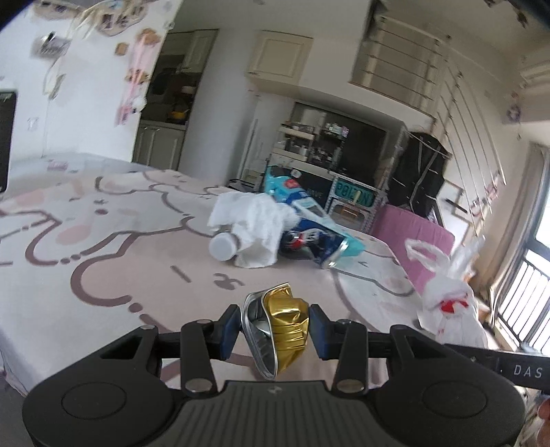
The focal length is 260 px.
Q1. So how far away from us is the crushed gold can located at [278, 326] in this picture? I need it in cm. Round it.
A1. Approx. 13 centimetres.

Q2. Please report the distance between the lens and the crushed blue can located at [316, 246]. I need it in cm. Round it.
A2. Approx. 38 centimetres.

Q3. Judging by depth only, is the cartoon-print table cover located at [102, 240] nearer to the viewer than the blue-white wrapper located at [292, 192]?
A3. Yes.

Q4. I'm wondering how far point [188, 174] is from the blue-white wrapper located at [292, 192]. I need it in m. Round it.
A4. Approx. 2.08 metres.

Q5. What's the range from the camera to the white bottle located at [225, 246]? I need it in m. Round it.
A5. Approx. 0.30 metres.

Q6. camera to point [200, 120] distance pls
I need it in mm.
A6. Approx. 2065 millimetres.

